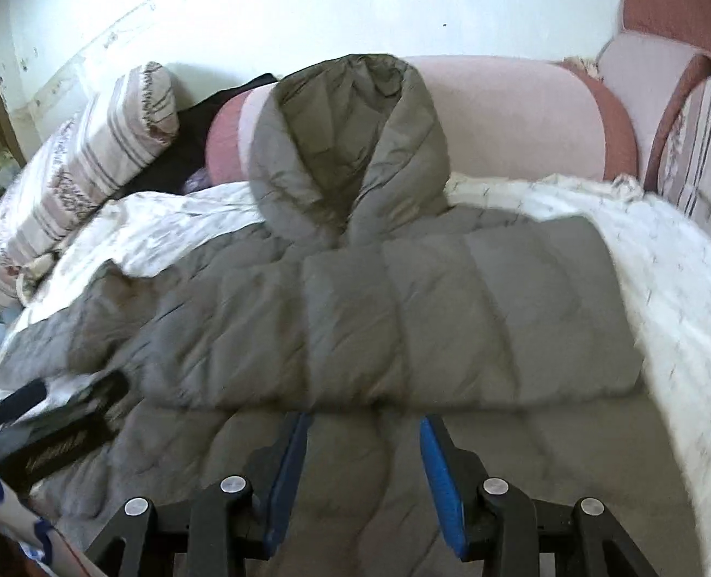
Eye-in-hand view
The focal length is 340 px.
(1) So how far is point (577, 170) from the jacket at (346, 531) in centimeters?
Solution: Just about 59.3 cm.
(2) depth of the jacket at (346, 531)
Give it in centimeters.
Solution: Maybe 14.2 cm.
(3) How much distance separates the camera from point (577, 170) in centimeters?
Solution: 45.1 cm or so.
(4) What's the distance to the folded sleeve at (422, 318) from the camera position in centimeters?
Solution: Somewhere near 23.0 cm.
(5) Range to point (533, 490) in centimeters?
Solution: Estimated at 13.4 cm.
(6) Looking at this photo, what's the depth of point (455, 333) in centimeters?
Solution: That's 21.6 cm.
